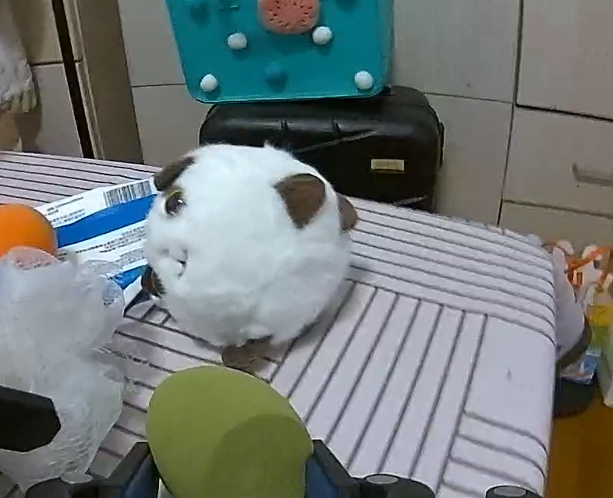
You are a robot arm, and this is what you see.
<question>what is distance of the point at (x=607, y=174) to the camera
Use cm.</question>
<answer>About 94.7 cm from the camera.</answer>
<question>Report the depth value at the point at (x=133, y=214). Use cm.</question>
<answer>It's about 26.6 cm away.</answer>
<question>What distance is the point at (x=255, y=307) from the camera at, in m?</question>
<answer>0.189 m, roughly.</answer>
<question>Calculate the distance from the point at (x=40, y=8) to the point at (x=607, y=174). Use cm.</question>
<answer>~115.5 cm</answer>
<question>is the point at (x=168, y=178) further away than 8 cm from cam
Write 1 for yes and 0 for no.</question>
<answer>1</answer>
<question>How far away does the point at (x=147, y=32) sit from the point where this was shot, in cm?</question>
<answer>Close to 95.5 cm.</answer>
